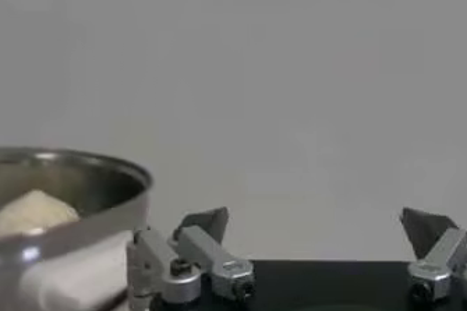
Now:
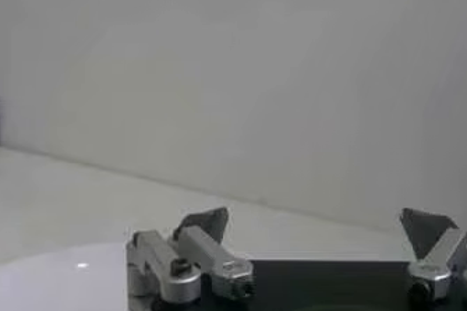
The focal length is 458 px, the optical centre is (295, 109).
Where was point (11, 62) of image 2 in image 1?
[172, 213]
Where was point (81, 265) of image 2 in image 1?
out of view
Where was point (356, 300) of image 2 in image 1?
on the gripper
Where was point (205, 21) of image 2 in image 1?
[348, 168]
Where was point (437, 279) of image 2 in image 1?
on the gripper
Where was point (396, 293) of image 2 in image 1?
on the gripper
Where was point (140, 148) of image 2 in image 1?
hidden
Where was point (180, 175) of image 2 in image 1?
out of view
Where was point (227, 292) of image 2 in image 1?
on the gripper
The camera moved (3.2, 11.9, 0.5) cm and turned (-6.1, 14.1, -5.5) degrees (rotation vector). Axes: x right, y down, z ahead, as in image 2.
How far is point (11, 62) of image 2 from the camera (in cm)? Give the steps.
In image 1: (172, 213)
Lens distortion: small
Corrected for the turn = (172, 213) rotated by (6.1, -14.1, 5.5) degrees = (35, 152)
Shift in y = 152 − 62 = 90 px
Pixels from centre = 152 − 109 = 43 px
Depth = (focal length × move down − pixels from centre × move ahead) / shift = (458 × 11.9 − 43 × 0.5) / 90 = (5450.2 − 21.5) / 90 = 5428.7 / 90 = 60.3 cm
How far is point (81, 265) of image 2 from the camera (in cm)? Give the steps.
In image 1: out of view, so can't triangulate
Depth ≈ 34.6 cm
